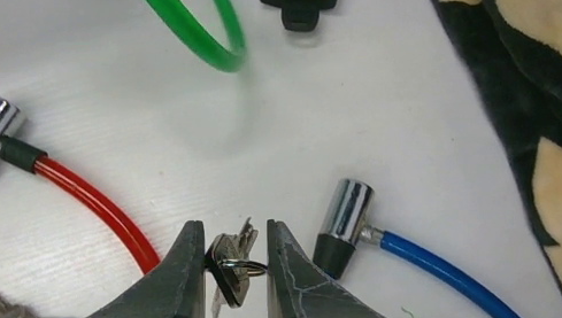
Which is at a greater distance from the camera, the surface at (0, 268) or the surface at (192, 274)? Reply in plain English.

Probably the surface at (0, 268).

Find the distance between the surface at (387, 146) and the camera. (Unit: cm) Reply in plain English.

35 centimeters from the camera.

What's the depth of the surface at (277, 12) in this frame? (Unit: cm) Reply in plain English.

38 centimeters or so.

Can you tell how far the surface at (158, 97) is from the camera? (Unit: cm) Reply in plain English.

34 centimeters from the camera.

Give the depth of the surface at (81, 212) relative to the camera. (Unit: cm) Reply in plain English.

Its depth is about 31 centimeters.

Would you say the surface at (203, 215) sits under 46 centimeters away from the camera?

Yes.

